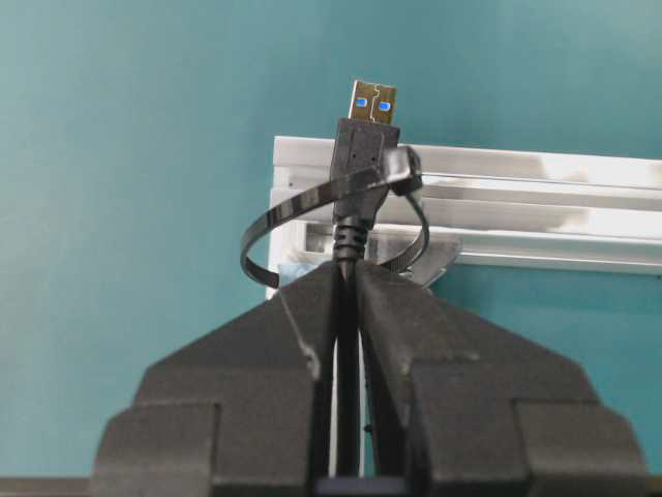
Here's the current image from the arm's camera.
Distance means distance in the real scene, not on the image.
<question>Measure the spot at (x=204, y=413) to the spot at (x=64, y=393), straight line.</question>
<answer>150mm</answer>
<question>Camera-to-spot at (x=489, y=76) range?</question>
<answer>249mm</answer>
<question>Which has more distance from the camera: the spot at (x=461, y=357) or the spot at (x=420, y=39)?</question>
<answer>the spot at (x=420, y=39)</answer>
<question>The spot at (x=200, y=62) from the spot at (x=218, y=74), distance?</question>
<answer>8mm</answer>
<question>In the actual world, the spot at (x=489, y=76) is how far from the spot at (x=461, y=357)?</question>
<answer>190mm</answer>
